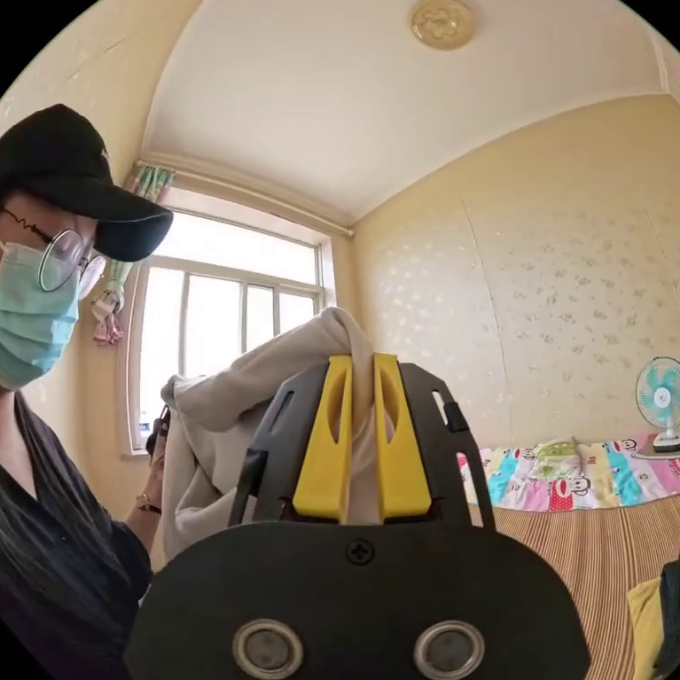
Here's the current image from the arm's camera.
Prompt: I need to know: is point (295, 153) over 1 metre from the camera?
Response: yes

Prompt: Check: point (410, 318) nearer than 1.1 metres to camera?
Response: no

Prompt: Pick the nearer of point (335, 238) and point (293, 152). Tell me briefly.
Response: Weighing point (335, 238) against point (293, 152) for camera distance, the nearer is point (293, 152).

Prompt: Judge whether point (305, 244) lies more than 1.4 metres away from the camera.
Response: yes

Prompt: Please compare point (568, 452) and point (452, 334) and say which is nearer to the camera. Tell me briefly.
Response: Of point (452, 334) and point (568, 452), the one nearer the lens is point (568, 452).

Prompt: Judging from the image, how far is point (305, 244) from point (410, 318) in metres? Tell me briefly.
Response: distance from point (305, 244) to point (410, 318) is roughly 1.68 metres

